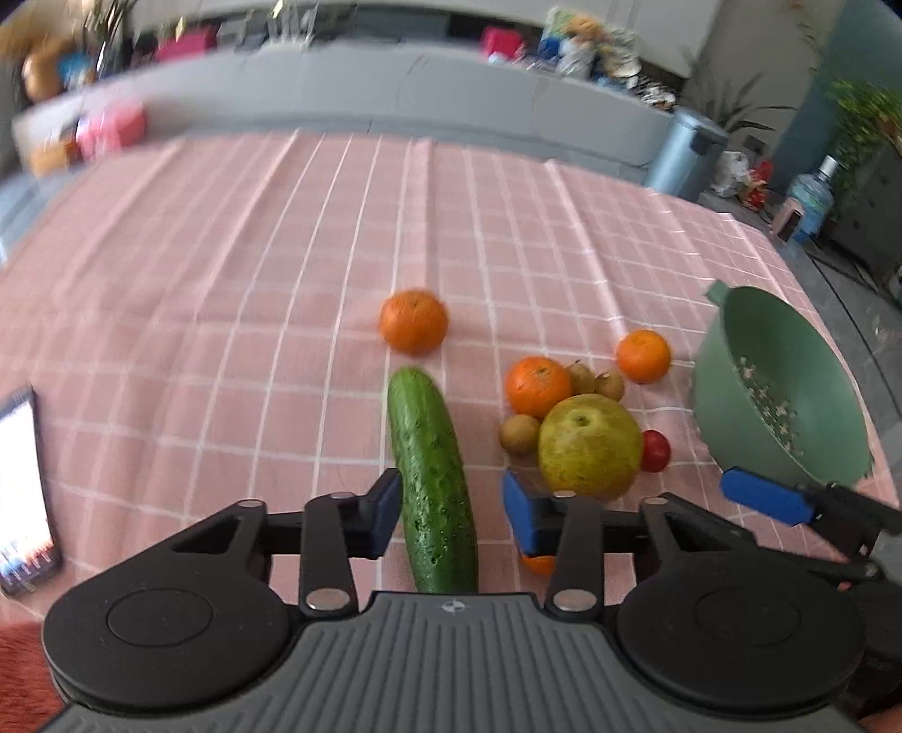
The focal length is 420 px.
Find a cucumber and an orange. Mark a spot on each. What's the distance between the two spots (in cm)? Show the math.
Cucumber: at (440, 533), depth ≈ 19.2 cm
Orange: at (415, 316), depth ≈ 26.7 cm
Gap in the image plane ≈ 11.5 cm
Depth gap = 26.7 − 19.2 = 7.5 cm
Total distance = √(gap in the image plane² + depth gap²) = √(11.5² + 7.5²) = 13.7 cm
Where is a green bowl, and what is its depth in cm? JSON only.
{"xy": [775, 400], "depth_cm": 32.8}
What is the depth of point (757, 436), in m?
0.21
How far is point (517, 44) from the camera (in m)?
1.26
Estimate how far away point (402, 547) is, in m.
0.21
